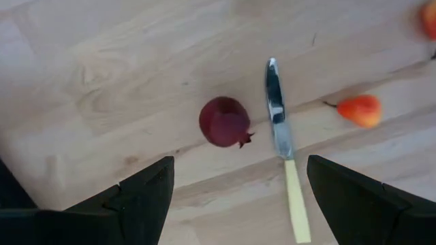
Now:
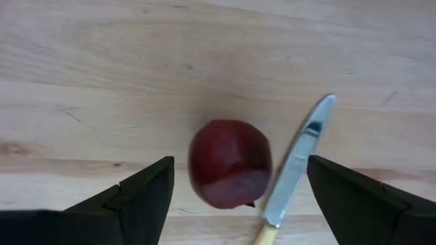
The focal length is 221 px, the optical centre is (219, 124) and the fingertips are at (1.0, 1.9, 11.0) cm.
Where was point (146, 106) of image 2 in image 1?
[177, 112]
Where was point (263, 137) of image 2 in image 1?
[234, 100]
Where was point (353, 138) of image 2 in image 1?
[309, 75]
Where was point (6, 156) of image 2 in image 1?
[130, 165]
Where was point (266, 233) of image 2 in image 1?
[287, 165]
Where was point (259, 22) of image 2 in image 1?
[205, 46]
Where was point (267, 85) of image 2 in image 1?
[231, 71]
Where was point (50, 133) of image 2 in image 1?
[142, 145]
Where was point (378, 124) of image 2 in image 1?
[322, 58]
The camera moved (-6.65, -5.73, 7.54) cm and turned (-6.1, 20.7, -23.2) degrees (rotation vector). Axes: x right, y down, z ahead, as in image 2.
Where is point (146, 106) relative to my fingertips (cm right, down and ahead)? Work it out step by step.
In image 1: (177, 112)
Lens distortion: small
With the camera's turn undone = (177, 112) rotated by (6.1, -20.7, 23.2) degrees = (100, 49)
Parallax in y = 49 - 106 = -57 px
Pixels from centre = 49 - 124 = -75 px
Depth = (focal length * move down - pixels from centre * move ahead) / parallax = (221 * (-5.73) - (-75) * 7.54) / (-57) = (-1266.33 - (-565.5)) / (-57) = -700.83 / (-57) = 12.3 cm
Right of the camera = (x - centre x) * depth / focal length = (146 - 219) * 12.3 / 221 = -4.1 cm
Down from the camera = (y - centre y) * depth / focal length = (106 - 124) * 12.3 / 221 = -1.0 cm
Offset = (right, down, depth) - fingertips = (-4.1, -1.0, 12.3) - (1.0, 1.9, 11.0) = (-5.1, -2.9, 1.3) cm
Between the fingers? no
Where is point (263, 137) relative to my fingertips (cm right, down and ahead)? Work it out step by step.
In image 1: (234, 100)
Lens distortion: small
With the camera's turn undone = (234, 100) rotated by (6.1, -20.7, 23.2) degrees = (168, 67)
Parallax in x = 168 - 263 = -95 px
Pixels from centre = 168 - 219 = -51 px
Depth = (focal length * move right - pixels from centre * move ahead) / parallax = (221 * (-6.65) - (-51) * 7.54) / (-95) = (-1469.65 - (-384.54)) / (-95) = -1085.11 / (-95) = 11.4 cm
Right of the camera = (x - centre x) * depth / focal length = (263 - 219) * 11.4 / 221 = 2.3 cm
Down from the camera = (y - centre y) * depth / focal length = (137 - 124) * 11.4 / 221 = 0.7 cm
Offset = (right, down, depth) - fingertips = (2.3, 0.7, 11.4) - (1.0, 1.9, 11.0) = (1.3, -1.2, 0.4) cm
Between the fingers? maybe
